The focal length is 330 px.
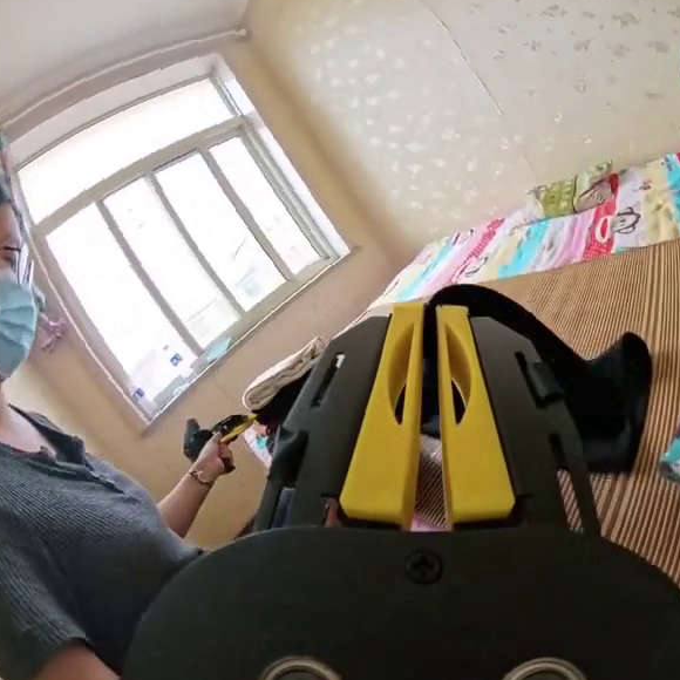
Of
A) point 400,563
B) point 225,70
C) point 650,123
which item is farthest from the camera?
point 225,70

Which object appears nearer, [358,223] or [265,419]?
[265,419]

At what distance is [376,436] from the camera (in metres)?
0.074

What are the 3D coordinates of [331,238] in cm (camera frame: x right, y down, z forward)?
(-7.5, -67.6, 217.4)

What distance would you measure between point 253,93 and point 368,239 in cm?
131.3

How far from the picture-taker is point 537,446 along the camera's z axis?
0.062m

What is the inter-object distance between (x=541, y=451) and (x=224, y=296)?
2.077 m

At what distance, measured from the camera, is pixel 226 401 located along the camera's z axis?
1744 millimetres

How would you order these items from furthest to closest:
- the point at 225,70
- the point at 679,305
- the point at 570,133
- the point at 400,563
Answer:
the point at 225,70 → the point at 570,133 → the point at 679,305 → the point at 400,563

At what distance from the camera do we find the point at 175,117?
1.789 metres

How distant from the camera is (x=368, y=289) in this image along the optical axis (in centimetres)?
210.0

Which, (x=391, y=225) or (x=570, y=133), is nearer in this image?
(x=570, y=133)

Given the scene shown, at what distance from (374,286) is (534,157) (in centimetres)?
124.4

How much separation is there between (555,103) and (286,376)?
1497 millimetres

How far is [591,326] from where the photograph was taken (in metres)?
0.515

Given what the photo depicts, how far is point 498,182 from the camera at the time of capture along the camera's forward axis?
133.6 cm

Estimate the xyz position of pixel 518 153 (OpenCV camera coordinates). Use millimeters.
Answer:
(764, -843, 1167)

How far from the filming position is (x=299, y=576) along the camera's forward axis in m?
0.048

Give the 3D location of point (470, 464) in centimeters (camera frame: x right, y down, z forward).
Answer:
(2.7, 2.7, 6.4)

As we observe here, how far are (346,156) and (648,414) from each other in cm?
208.8

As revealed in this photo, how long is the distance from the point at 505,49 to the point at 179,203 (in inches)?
75.99

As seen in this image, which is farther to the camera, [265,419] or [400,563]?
[265,419]

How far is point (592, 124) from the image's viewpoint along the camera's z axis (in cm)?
84.8
